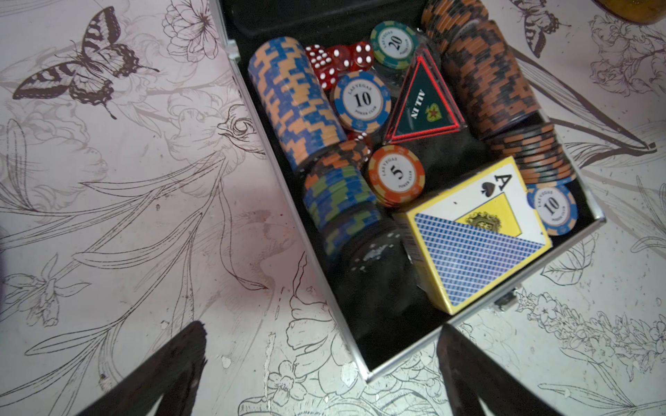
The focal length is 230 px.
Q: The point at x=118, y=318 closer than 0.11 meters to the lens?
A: no
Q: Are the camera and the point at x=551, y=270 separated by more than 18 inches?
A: no
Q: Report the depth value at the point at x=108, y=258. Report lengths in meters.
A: 0.150
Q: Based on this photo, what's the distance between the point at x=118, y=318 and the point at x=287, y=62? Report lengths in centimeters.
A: 17.9
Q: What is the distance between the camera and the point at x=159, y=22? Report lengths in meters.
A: 0.187
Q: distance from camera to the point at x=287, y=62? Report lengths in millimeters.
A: 138
